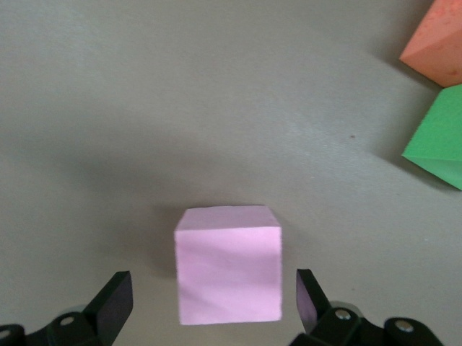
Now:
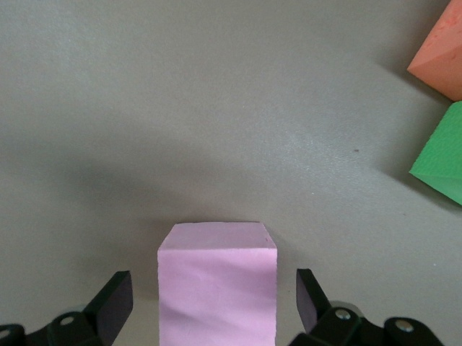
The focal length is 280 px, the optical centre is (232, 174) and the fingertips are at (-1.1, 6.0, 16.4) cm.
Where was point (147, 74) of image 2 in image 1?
[156, 71]
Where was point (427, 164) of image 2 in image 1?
[419, 147]
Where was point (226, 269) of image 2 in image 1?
[236, 246]
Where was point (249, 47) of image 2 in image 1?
[250, 42]
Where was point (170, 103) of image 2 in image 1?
[179, 98]
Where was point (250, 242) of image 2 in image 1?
[257, 223]
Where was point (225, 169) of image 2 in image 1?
[231, 157]
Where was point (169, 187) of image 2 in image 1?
[180, 175]
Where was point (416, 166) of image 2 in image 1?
[409, 150]
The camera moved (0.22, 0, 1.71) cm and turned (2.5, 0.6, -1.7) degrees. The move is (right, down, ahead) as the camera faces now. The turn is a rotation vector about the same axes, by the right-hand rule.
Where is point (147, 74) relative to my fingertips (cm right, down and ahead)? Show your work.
In image 1: (156, 71)
Lens distortion: small
Corrected for the turn = (156, 71) rotated by (-2.5, -0.6, 1.7) degrees = (157, 82)
Disparity in x = 157 − 147 = 10 px
Pixels from centre = 157 − 232 = -75 px
Depth = (focal length × move right − pixels from centre × move ahead) ÷ disparity = (280 × 0.22 − (-75) × 1.71) ÷ 10 = (61.6 − (-128.25)) ÷ 10 = 189.85 ÷ 10 = 19.0 cm
Right of the camera = (x − centre x) × depth ÷ focal length = (147 − 232) × 19.0 ÷ 280 = -5.8 cm
Down from the camera = (y − centre y) × depth ÷ focal length = (74 − 174) × 19.0 ÷ 280 = -6.8 cm
From the fingertips = (right, down, depth) − fingertips = (-5.8, -6.8, 19.0) − (-1.1, 6.0, 16.4) = (-4.7, -12.8, 2.6) cm
Between the fingers? no
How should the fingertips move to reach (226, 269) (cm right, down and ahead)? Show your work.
In image 1: (236, 246)
Lens distortion: small
Corrected for the turn = (236, 246) rotated by (-2.5, -0.6, 1.7) degrees = (231, 259)
Disparity in y = 259 − 269 = -10 px
Pixels from centre = 259 − 174 = 85 px
Depth = (focal length × move down − pixels from centre × move ahead) ÷ disparity = (280 × 0 − 85 × 1.71) ÷ (-10) = (0 − 145.35) ÷ (-10) = -145.35 ÷ (-10) = 14.5 cm
Right of the camera = (x − centre x) × depth ÷ focal length = (226 − 232) × 14.5 ÷ 280 = -0.3 cm
Down from the camera = (y − centre y) × depth ÷ focal length = (269 − 174) × 14.5 ÷ 280 = 4.9 cm
From the fingertips = (right, down, depth) − fingertips = (-0.3, 4.9, 14.5) − (-1.1, 6.0, 16.4) = (0.8, -1.1, -1.9) cm
Between the fingers? maybe
